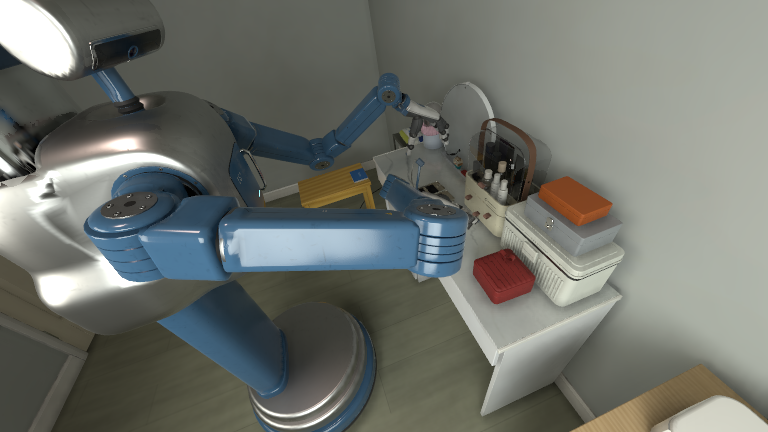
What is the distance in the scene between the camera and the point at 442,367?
4.574 feet

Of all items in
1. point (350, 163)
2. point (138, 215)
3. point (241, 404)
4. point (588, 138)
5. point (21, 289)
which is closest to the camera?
point (138, 215)

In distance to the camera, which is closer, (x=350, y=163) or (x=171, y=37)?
(x=171, y=37)

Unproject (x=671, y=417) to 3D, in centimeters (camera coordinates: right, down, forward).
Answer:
(57.4, 40.2, 54.6)

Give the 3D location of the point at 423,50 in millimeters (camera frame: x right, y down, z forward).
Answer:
(211, -885, 1464)

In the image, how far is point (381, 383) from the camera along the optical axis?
1.383 meters

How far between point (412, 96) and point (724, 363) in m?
1.743

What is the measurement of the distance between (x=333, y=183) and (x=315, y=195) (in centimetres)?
16.4

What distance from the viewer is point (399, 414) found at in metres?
1.276

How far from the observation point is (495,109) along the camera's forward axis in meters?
1.066

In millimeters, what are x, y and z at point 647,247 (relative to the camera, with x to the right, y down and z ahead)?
(662, 79, 688)

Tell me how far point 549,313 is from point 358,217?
66.5cm

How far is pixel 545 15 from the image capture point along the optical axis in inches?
29.28

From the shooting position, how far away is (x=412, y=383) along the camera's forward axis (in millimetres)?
1362

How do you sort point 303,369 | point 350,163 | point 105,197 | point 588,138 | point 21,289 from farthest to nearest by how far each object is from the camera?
point 350,163 > point 21,289 > point 303,369 > point 588,138 > point 105,197

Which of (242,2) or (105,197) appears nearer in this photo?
(105,197)

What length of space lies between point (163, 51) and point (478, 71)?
6.776ft

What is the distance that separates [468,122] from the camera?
114.5cm

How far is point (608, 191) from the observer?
2.418 ft

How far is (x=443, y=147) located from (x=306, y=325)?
1182 mm

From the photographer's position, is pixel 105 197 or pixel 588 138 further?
pixel 588 138

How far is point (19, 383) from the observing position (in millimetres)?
1407

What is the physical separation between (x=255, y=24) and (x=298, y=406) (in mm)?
2308
